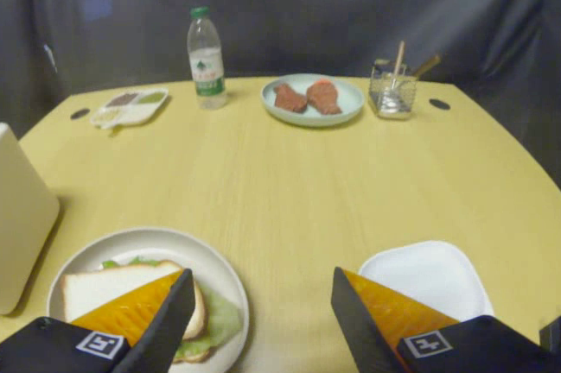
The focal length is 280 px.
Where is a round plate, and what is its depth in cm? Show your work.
Pixel: (352, 97)
Edge pixels: (261, 100), (364, 100)
Apparent size = 364 - 261 = 103 px
Actual size ≈ 21.3 cm
Distance = focal length * actual size / apparent size = 280 * 21.3 / 103 = 57.9 cm
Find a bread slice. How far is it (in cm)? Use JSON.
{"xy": [94, 287], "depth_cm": 20.6}
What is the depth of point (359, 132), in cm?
49.1
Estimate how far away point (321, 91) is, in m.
0.575
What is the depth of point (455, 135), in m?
0.489
